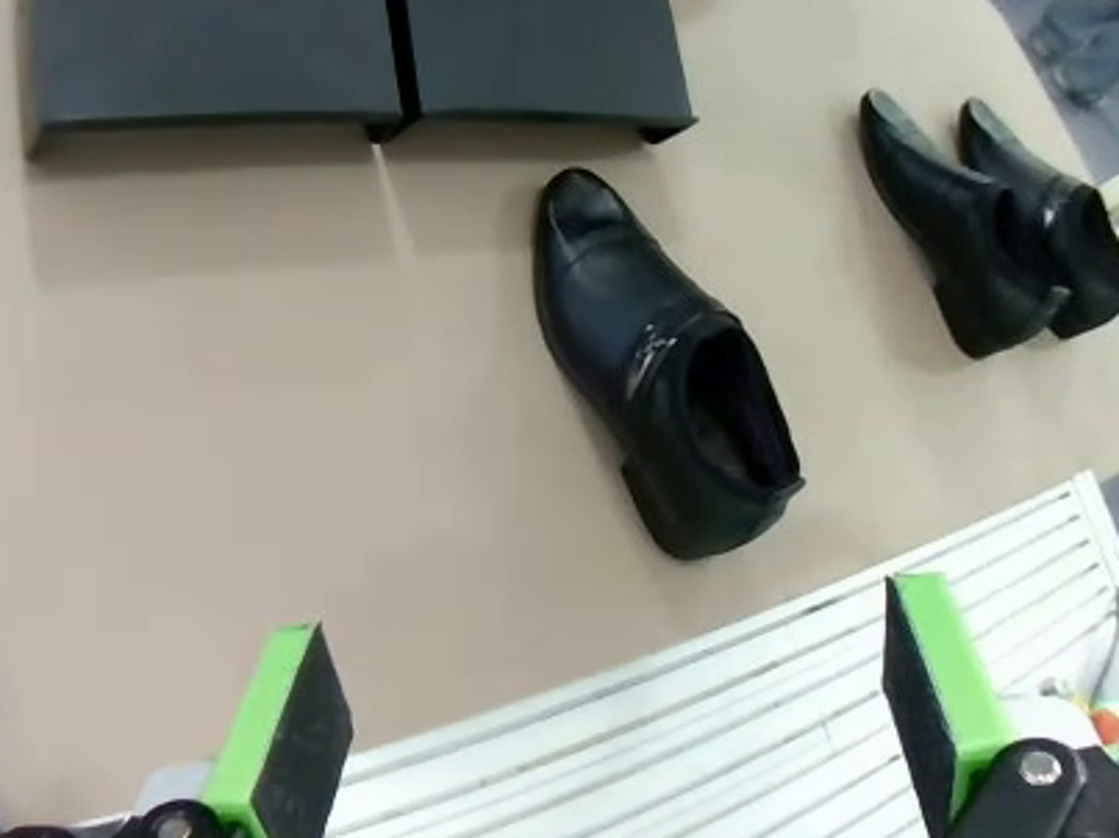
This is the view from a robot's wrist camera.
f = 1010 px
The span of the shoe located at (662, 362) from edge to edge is 0.106 m.
